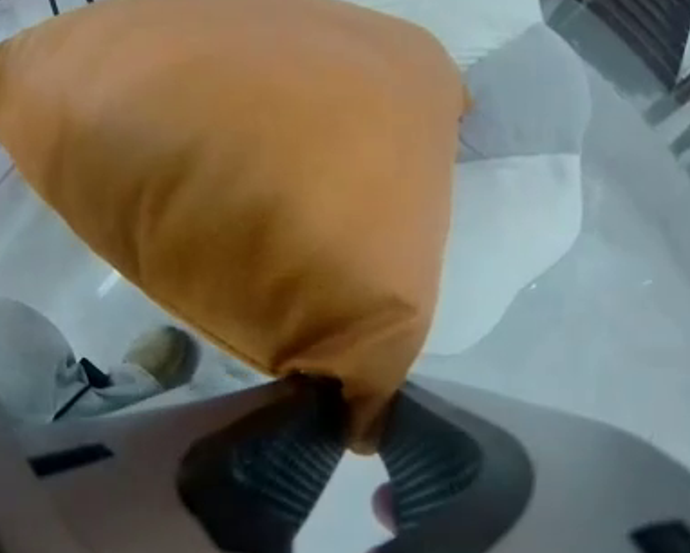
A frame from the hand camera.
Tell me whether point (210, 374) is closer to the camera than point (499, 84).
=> No
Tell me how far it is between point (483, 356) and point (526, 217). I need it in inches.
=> 16.2
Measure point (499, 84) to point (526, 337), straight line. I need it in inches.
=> 24.8
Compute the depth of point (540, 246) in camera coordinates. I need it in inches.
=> 13.3
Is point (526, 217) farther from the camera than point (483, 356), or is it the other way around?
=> point (483, 356)
